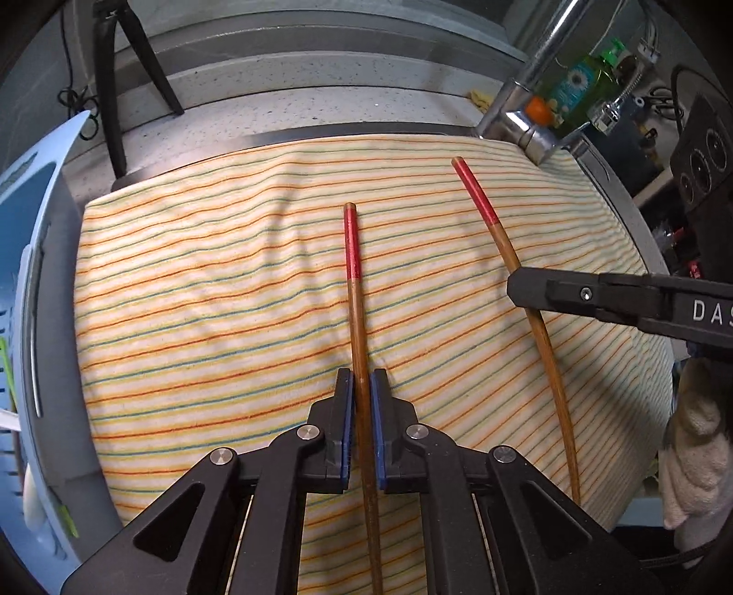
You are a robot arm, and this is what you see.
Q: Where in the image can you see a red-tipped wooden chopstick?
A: 357,311
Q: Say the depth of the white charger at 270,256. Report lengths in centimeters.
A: White charger not visible.
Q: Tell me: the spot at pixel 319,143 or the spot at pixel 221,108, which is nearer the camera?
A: spot at pixel 319,143
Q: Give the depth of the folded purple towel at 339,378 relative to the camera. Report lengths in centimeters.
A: Can't see any folded purple towel.
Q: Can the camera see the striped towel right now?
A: Yes.
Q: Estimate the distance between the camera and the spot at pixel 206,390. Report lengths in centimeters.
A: 10.7
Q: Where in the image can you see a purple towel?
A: Not found.
